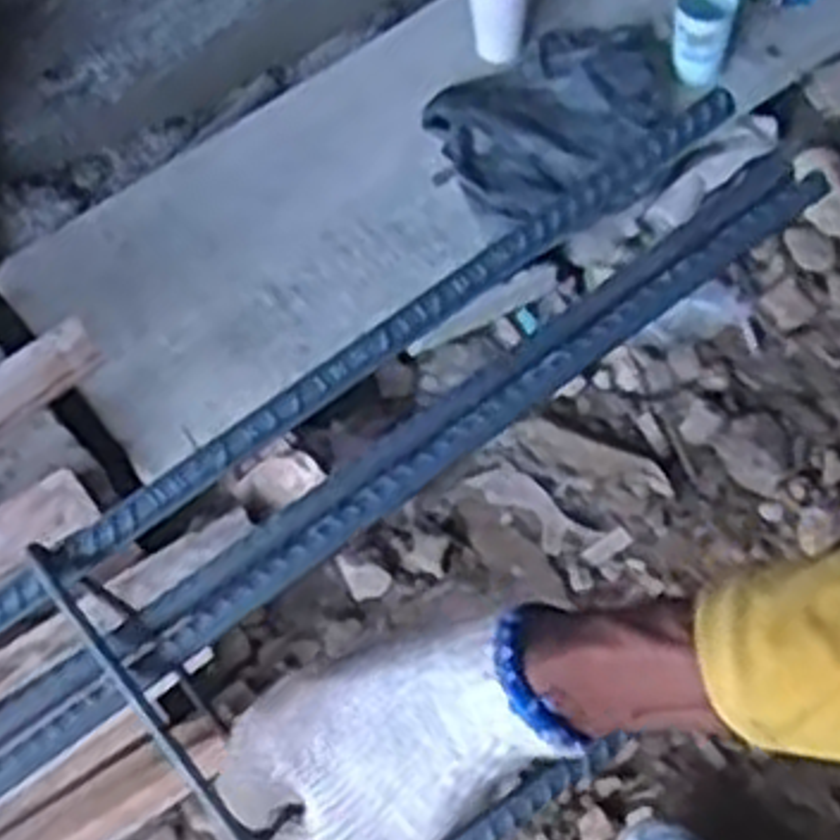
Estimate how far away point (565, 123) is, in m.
1.772
